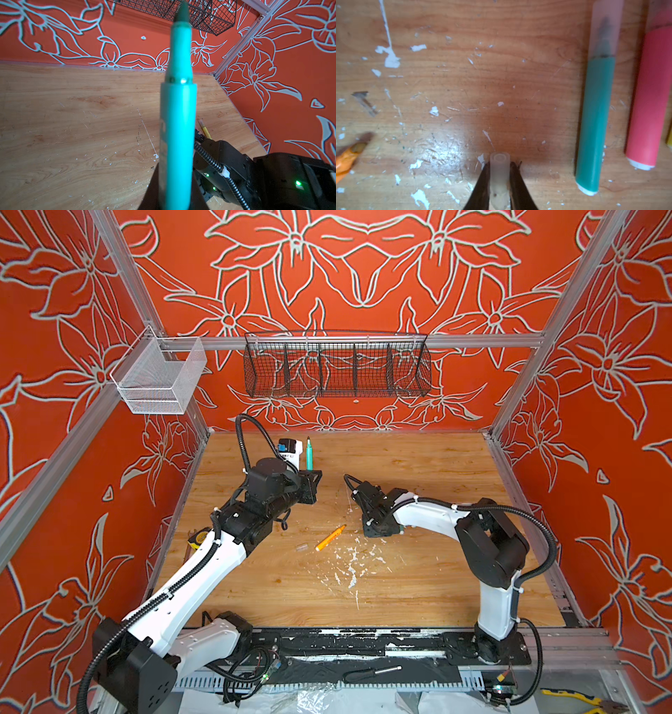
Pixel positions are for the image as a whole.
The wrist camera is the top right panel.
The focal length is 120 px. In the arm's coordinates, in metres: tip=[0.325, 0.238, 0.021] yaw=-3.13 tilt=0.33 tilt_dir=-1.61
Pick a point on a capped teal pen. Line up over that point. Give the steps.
Capped teal pen: pixel (596, 117)
Where the gripper would land: (498, 168)
Offset right in the image ~ 0.069 m
Offset up in the image ~ 0.040 m
Image right, in the arm's axes = (cos(yaw), sin(yaw)) = (cos(-3.13), sin(-3.13)) = (-1.000, -0.012)
Image up, in the arm's axes = (-sin(yaw), cos(yaw)) = (0.012, -1.000)
Move = offset right * image right + offset up * image up = 0.069 * (-1.000, -0.012) + 0.040 * (0.012, -1.000) = (-0.069, -0.041) m
New position = tip + move = (0.325, 0.238) + (-0.069, -0.041) = (0.256, 0.197) m
Length of the move = sqrt((-0.069)**2 + (-0.041)**2) = 0.080 m
Lined up before the move (within 0.02 m)? 0.080 >= 0.02, so no
